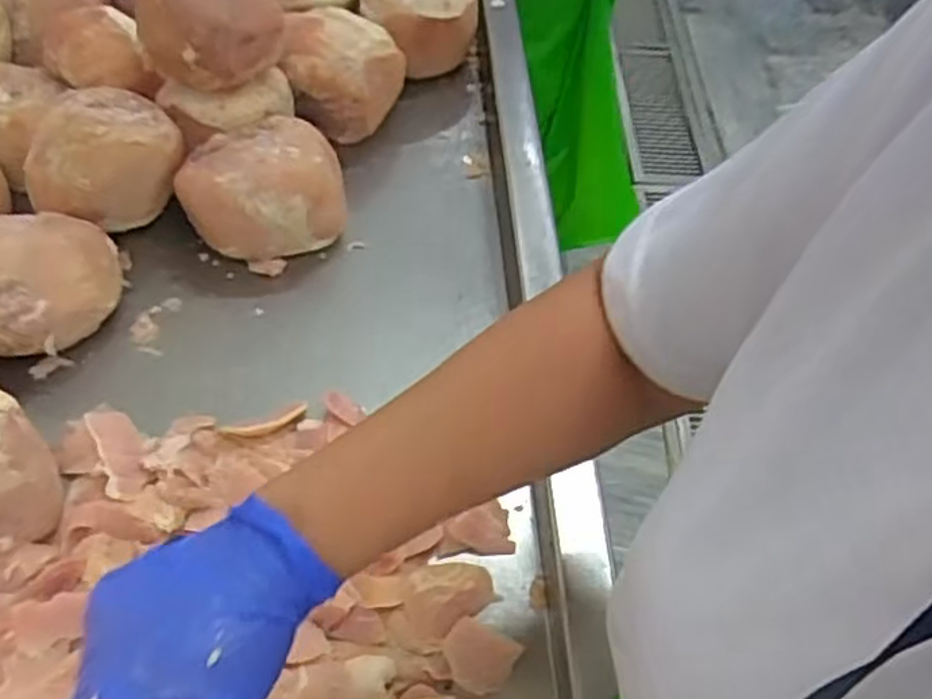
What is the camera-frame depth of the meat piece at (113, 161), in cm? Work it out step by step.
Edge pixels: (31, 140), (173, 186)
True span parallel to the image plane ≈ 12.8 cm
Span in the image = √((173 - 31)² + (186 - 140)²) = 149 px
Focal length ≈ 850 px
Distance from the camera = focal length · true span / span in the image = 850 · 12.8 / 149 = 73.0 cm
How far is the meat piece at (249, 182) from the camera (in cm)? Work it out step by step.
Edge pixels: (174, 190), (344, 190)
True span parallel to the image plane ≈ 14.8 cm
Span in the image = 344 - 174 = 170 px
Distance from the camera = focal length · true span / span in the image = 850 · 14.8 / 170 = 74.0 cm
